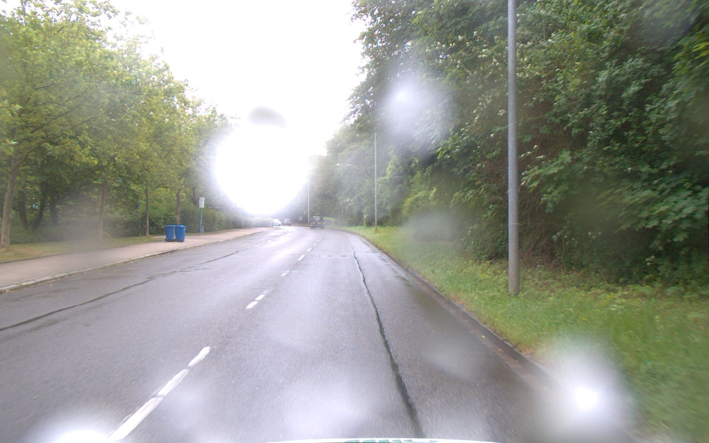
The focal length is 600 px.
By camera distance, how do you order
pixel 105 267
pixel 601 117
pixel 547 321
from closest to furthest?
pixel 547 321 → pixel 601 117 → pixel 105 267

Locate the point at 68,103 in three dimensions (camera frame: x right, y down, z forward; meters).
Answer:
(-10.59, -3.98, 21.66)

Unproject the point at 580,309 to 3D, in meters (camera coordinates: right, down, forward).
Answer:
(2.71, 1.07, 7.33)

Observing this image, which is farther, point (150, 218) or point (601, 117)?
point (150, 218)

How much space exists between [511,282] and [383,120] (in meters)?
9.08

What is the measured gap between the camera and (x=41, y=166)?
29.8 meters

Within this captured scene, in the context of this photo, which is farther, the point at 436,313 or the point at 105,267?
the point at 105,267

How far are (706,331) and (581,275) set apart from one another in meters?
6.00

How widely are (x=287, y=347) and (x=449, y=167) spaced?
43.8 ft

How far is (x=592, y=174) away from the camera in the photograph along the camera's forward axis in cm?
974

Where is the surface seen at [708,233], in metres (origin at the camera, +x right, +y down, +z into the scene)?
(4.89, 0.21, 8.37)

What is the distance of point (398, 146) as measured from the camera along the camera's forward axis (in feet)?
62.0

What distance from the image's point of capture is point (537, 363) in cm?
631

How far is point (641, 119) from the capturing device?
30.7ft

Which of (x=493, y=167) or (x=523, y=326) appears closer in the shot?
(x=523, y=326)

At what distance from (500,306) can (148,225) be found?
38584 mm

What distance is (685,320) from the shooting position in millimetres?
6318

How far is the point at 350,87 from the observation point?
67.0 ft

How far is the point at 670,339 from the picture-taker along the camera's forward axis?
18.2ft

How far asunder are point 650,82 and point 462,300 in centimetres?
455

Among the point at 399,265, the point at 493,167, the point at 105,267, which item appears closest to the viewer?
the point at 493,167

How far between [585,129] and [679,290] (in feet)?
9.91

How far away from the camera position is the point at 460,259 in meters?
15.4
